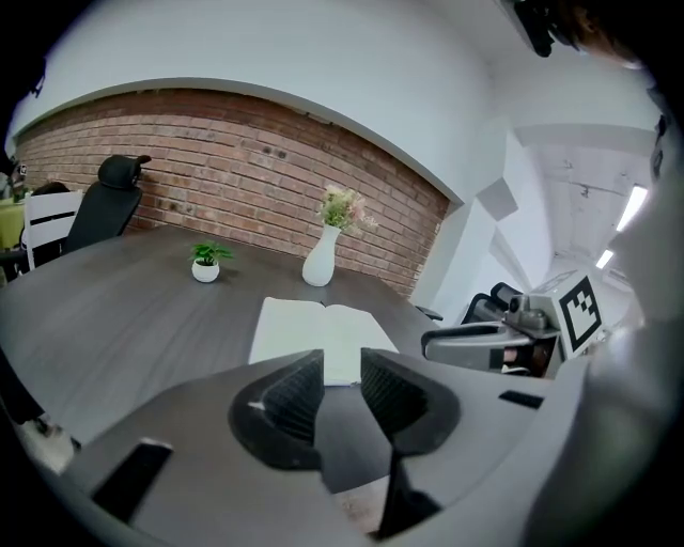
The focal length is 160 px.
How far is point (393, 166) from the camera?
2.571 ft

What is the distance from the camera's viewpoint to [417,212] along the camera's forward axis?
92.9cm

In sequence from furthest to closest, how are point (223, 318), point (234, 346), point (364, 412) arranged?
1. point (223, 318)
2. point (234, 346)
3. point (364, 412)

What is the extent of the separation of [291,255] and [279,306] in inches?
18.83

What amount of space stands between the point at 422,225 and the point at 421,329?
74.7cm

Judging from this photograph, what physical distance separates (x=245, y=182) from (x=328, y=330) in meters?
0.728

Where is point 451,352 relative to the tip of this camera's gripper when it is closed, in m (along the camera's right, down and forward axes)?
(0.096, 0.023, 0.017)

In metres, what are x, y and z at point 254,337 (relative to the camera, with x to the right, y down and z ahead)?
(-0.144, 0.107, 0.236)

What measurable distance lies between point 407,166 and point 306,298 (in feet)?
2.842

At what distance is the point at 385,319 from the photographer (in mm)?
474

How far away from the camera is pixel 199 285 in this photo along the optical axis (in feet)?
0.947

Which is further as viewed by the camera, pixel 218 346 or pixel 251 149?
pixel 251 149

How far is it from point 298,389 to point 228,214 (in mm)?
816

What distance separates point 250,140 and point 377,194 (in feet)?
2.251

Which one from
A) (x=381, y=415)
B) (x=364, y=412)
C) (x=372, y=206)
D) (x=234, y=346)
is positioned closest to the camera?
(x=381, y=415)

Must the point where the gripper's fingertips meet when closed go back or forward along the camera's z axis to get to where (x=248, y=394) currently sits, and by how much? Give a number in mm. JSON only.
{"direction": "back", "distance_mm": 56}

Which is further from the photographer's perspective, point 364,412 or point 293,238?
point 293,238

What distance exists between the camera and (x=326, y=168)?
27.43 inches

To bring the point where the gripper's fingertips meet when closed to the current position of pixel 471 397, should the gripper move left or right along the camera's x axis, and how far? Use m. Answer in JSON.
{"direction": "right", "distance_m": 0.038}

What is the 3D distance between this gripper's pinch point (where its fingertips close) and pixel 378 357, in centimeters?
2.1

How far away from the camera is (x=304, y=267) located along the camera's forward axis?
20.69 inches

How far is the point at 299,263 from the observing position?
708 millimetres

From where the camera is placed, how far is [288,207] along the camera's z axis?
710 mm

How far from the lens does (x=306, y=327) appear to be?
30.7cm

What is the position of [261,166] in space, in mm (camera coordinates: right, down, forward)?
(-366, -482, 606)

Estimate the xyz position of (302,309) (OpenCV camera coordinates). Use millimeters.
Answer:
(-91, 86, 363)
